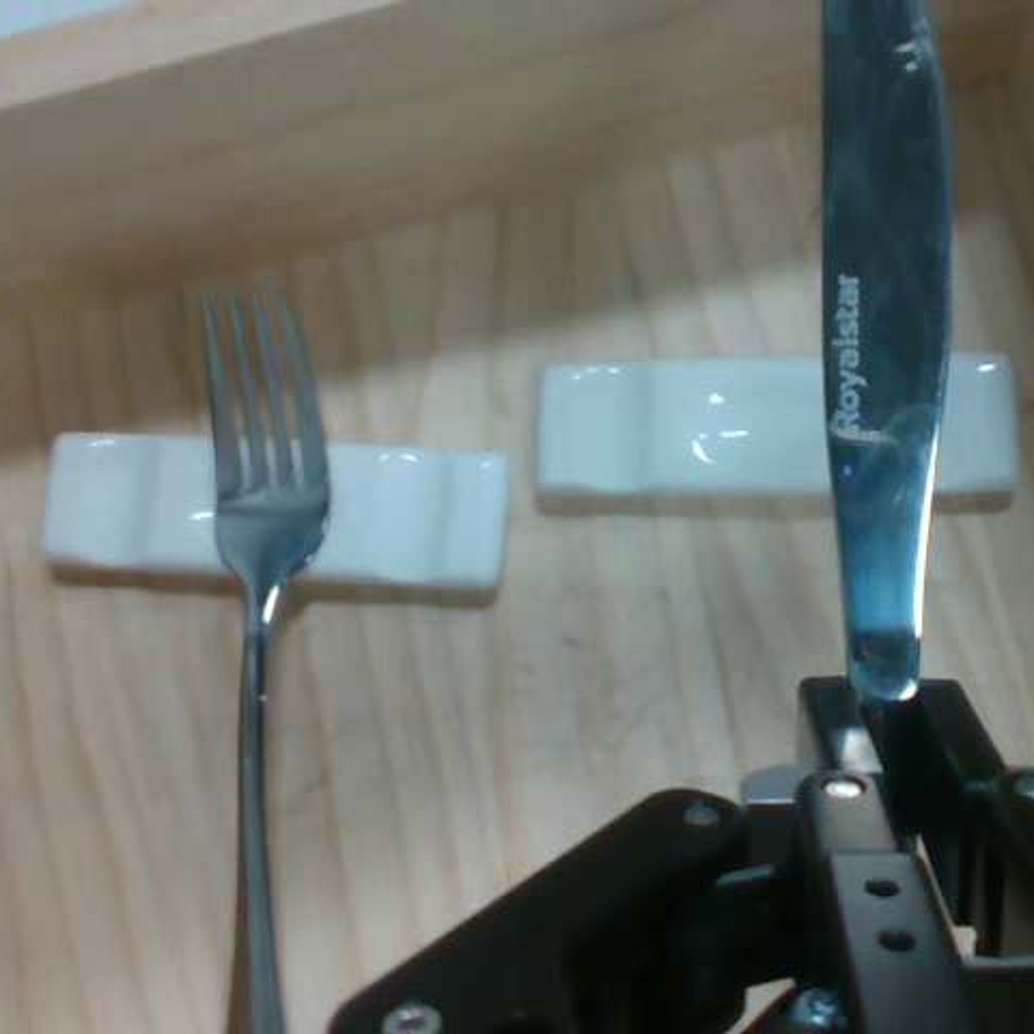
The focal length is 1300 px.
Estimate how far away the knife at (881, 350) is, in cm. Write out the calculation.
Actual span ≈ 1.6 cm
Edge pixels: (823, 351), (948, 350)
Apparent span = √((948 - 823)² + (351 - 350)²) = 125 px
Distance from the camera = focal length · actual span / apparent span = 1300 · 1.6 / 125 = 16.6 cm
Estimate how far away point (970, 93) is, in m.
0.332
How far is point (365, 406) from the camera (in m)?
0.332
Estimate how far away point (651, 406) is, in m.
0.315
